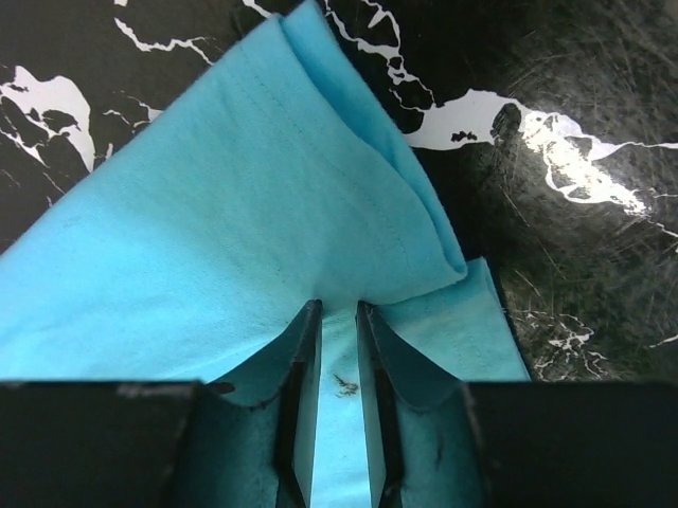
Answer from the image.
Can you tell how far the surface at (241, 21) is from the camera?
(A) 239 mm
(B) 1002 mm
(C) 490 mm
(D) 117 mm
=> D
Can you tell how far the surface at (354, 255) is from the camera?
(A) 74 mm
(B) 137 mm
(C) 40 mm
(D) 21 mm
=> B
Can you tell how far the surface at (406, 294) is from the camera?
(A) 89 mm
(B) 140 mm
=> B
Can you tell how far the surface at (348, 113) is from the camera?
(A) 27 mm
(B) 117 mm
(C) 56 mm
=> B
Can you tell how far the surface at (172, 54) is from the camera?
(A) 127 mm
(B) 70 mm
=> A
